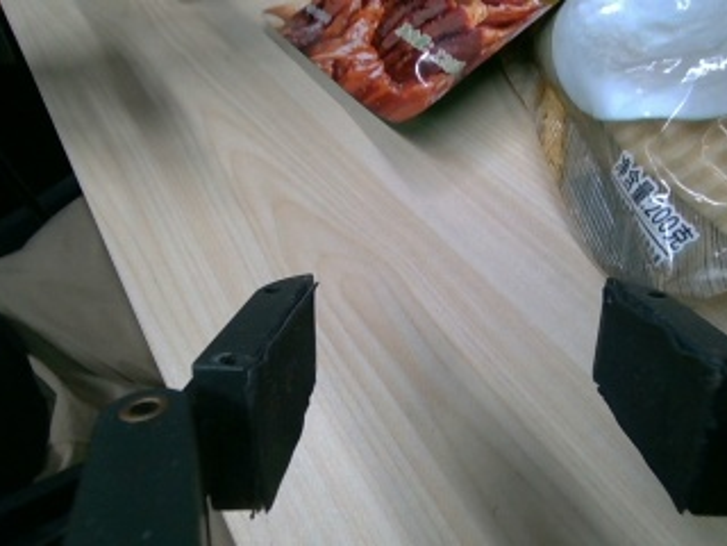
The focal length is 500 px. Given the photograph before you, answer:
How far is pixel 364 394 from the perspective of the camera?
152 millimetres

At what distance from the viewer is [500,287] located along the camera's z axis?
0.156m

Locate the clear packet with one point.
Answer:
[703, 137]

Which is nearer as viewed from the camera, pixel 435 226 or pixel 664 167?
pixel 664 167

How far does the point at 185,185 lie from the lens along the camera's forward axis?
0.232 meters

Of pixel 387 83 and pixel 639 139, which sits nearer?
pixel 639 139

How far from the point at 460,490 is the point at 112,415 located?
0.094m

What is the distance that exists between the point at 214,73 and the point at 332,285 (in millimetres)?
164

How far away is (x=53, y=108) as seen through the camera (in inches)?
12.05

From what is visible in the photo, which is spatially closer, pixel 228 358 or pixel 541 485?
pixel 228 358

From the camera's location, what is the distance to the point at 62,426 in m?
0.301

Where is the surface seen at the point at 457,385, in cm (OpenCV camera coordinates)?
(2.8, 3.3, 14.4)

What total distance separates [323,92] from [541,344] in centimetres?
16.1

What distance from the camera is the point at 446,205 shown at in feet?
0.590

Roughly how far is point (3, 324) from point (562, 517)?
35.9 cm

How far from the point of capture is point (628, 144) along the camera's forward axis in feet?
0.445

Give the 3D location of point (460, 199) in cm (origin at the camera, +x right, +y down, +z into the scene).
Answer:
(3.6, -2.7, 18.0)

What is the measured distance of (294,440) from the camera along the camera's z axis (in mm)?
86
